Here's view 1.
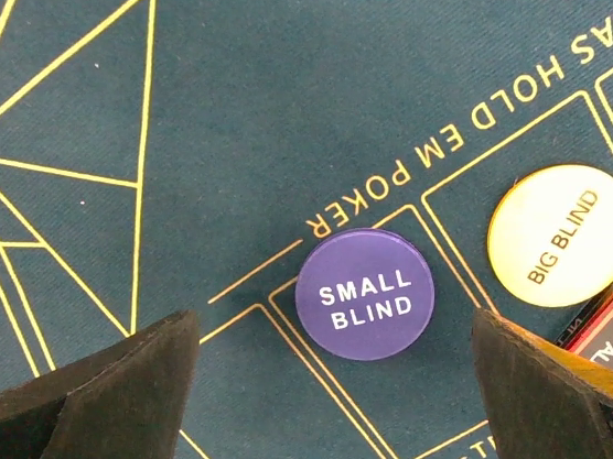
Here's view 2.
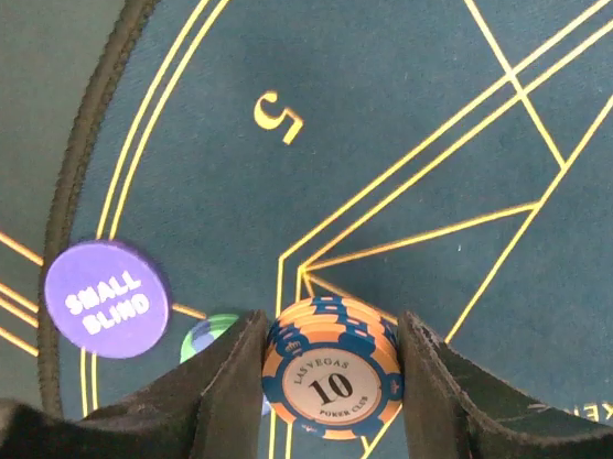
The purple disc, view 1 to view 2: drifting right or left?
left
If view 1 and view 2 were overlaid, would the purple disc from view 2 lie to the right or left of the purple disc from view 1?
left
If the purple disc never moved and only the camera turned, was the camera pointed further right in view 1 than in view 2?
no
